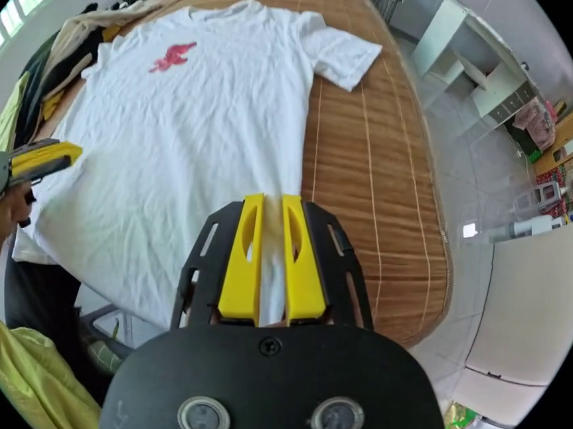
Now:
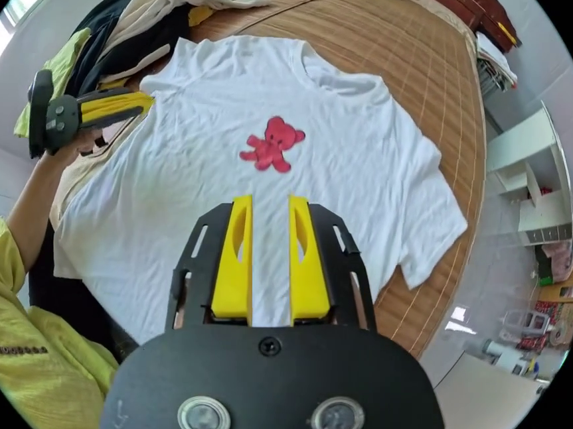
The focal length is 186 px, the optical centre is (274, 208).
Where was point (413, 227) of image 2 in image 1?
[318, 53]
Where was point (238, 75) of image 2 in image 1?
[144, 42]
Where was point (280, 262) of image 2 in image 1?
[189, 105]
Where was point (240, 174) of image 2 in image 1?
[149, 78]
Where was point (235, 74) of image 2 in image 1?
[142, 42]
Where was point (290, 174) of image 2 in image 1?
[188, 60]
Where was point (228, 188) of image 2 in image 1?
[140, 88]
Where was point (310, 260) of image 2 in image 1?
moved
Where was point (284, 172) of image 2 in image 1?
[183, 62]
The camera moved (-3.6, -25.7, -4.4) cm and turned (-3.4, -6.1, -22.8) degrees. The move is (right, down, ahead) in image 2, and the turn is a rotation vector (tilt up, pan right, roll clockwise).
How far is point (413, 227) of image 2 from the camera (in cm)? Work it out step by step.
In image 1: (318, 53)
Lens distortion: too large to triangulate
Estimated depth ~ 26.4 cm
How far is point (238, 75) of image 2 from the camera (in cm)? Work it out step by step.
In image 1: (144, 42)
Lens distortion: too large to triangulate
Estimated depth ~ 32.1 cm
